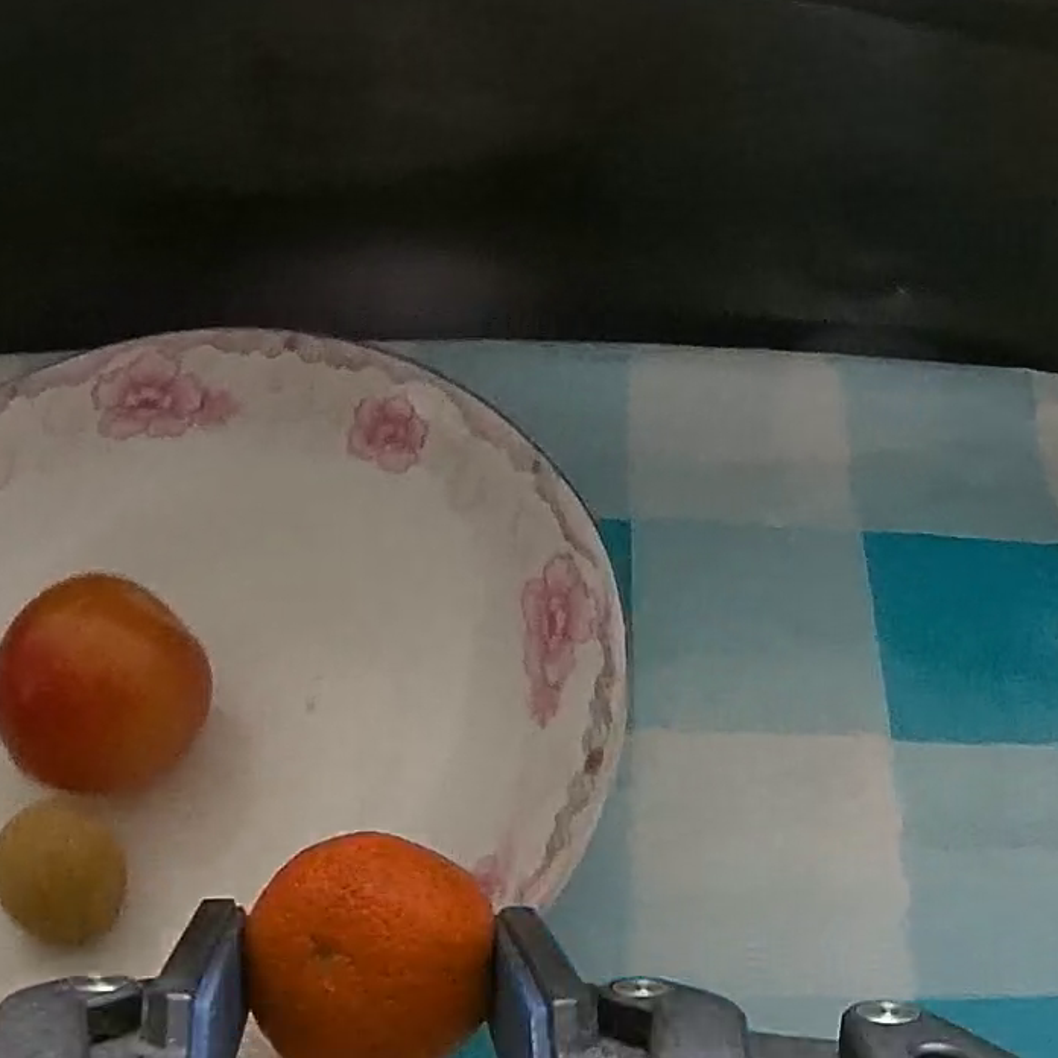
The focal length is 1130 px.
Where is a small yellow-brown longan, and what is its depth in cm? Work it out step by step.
Location: (57, 873)
Endpoints: (59, 797), (59, 947)
Span in pixels = 947 − 797 = 150 px
Actual span ≈ 2.8 cm
Distance = focal length × actual span ÷ span in pixels = 1130 × 2.8 ÷ 150 = 21.1 cm
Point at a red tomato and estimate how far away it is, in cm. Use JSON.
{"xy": [102, 683], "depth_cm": 20.0}
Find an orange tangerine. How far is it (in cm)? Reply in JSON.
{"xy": [368, 961], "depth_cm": 12.7}
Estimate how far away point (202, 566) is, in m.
0.252
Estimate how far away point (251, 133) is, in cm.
23.5
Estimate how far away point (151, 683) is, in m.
0.202
